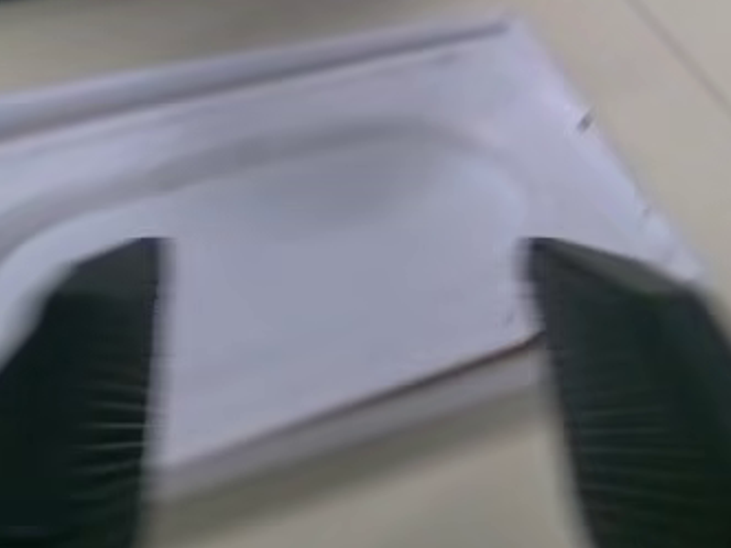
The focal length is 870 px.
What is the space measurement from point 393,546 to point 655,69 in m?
0.173

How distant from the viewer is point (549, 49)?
25.8cm

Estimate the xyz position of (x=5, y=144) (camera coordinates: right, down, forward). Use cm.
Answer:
(-8.5, -3.1, 19.7)

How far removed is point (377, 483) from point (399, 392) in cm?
2.2

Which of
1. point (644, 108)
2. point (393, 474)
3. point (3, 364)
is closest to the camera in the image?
point (3, 364)

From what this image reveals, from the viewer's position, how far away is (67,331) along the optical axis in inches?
2.96

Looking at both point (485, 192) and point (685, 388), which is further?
point (485, 192)

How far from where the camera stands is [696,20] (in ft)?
0.920

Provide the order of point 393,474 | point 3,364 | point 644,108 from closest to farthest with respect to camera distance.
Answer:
point 3,364
point 393,474
point 644,108

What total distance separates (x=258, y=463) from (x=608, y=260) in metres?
0.092

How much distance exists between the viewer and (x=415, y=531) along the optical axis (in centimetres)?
15.8

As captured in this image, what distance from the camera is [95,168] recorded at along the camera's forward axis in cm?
19.8

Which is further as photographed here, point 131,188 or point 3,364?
point 131,188

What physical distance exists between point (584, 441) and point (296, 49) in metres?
0.166

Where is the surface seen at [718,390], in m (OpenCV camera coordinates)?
(0.028, 0.009, 0.072)

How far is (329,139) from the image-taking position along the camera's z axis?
0.218 meters

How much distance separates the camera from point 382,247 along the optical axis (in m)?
0.204

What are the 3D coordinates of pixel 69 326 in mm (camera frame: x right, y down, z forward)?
(-26, 5, 76)

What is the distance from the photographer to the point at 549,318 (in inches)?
3.87

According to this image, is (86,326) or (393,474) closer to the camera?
(86,326)

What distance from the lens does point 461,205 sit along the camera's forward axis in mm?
216

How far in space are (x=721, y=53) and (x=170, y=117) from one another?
17.1 centimetres

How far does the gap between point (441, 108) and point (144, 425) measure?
0.167 metres
